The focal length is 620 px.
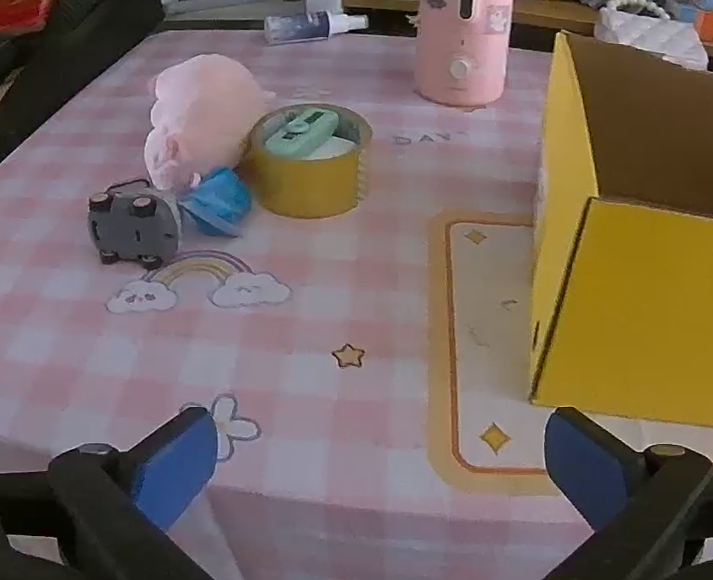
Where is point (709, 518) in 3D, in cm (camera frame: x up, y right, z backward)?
(-3.5, 5.3, -8.0)

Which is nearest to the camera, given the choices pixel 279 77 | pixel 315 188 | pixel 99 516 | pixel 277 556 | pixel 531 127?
pixel 99 516

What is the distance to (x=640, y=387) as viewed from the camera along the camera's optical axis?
0.270 meters

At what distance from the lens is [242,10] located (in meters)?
0.778

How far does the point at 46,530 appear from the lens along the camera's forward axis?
0.267 feet

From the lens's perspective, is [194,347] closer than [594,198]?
No

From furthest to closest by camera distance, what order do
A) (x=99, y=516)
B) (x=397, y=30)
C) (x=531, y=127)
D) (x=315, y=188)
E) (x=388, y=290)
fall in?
(x=397, y=30)
(x=531, y=127)
(x=315, y=188)
(x=388, y=290)
(x=99, y=516)

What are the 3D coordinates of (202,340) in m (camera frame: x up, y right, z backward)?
(-0.027, -0.080, -0.323)

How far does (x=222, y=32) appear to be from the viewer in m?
0.708

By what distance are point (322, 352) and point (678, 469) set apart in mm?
244

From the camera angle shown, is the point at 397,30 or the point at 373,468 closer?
the point at 373,468

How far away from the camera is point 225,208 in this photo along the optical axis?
0.378m

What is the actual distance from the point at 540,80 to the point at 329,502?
1.657ft

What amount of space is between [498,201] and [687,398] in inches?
8.07

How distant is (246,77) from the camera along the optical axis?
0.418 m

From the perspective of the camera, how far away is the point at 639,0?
669mm

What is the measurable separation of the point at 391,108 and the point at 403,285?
23.8 centimetres

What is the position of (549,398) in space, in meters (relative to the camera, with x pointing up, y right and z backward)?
(-0.052, 0.091, -0.288)

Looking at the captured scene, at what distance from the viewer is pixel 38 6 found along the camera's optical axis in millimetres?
641

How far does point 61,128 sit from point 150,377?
32.6cm

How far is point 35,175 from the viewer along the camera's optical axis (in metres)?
0.455

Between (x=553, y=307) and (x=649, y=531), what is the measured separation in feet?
0.644

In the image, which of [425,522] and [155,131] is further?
[155,131]
